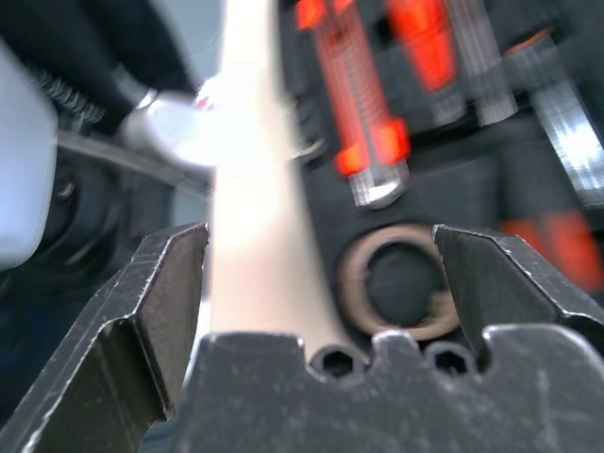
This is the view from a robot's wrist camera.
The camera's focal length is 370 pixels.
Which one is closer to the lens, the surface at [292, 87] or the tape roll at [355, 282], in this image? The tape roll at [355, 282].
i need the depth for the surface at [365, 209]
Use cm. 16.8 centimeters.
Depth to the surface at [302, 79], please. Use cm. 20.7 centimeters.
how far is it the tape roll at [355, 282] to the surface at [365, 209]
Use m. 0.033 meters.
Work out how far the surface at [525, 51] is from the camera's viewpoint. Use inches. 6.3 inches.
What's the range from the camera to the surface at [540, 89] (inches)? 6.2 inches.
